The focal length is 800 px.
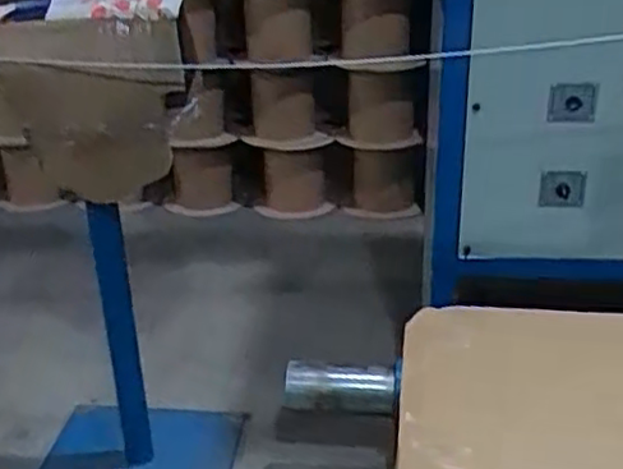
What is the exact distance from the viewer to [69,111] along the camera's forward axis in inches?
53.28

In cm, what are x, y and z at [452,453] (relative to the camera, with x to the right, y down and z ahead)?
(13.6, 21.0, 76.6)

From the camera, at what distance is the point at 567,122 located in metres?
1.581

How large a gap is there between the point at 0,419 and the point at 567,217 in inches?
57.98

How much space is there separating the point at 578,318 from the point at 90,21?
2.861 ft

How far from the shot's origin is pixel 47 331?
7.480 feet

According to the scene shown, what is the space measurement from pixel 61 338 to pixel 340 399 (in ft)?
3.169

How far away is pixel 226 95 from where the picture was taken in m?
2.905

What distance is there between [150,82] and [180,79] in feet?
0.167

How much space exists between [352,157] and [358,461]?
1.372 metres

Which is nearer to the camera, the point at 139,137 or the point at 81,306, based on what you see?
the point at 139,137

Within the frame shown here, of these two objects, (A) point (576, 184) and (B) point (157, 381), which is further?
(B) point (157, 381)

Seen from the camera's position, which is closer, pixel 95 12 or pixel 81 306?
pixel 95 12

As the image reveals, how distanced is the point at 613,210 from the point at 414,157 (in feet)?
3.833

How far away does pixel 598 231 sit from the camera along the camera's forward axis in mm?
1692

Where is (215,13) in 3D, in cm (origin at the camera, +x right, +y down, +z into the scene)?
(-32.6, -74.4, 270.6)

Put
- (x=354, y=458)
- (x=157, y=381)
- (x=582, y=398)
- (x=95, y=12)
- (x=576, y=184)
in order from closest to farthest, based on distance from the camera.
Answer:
(x=582, y=398) < (x=95, y=12) < (x=576, y=184) < (x=354, y=458) < (x=157, y=381)

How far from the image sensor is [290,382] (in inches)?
65.36

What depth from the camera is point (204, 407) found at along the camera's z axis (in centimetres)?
200.4

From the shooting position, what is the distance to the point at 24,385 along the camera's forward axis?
7.033 feet

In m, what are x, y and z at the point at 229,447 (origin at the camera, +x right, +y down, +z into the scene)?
(-0.196, 0.508, 1.880)

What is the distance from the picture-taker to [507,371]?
0.891m

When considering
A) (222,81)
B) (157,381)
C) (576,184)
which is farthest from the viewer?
(222,81)
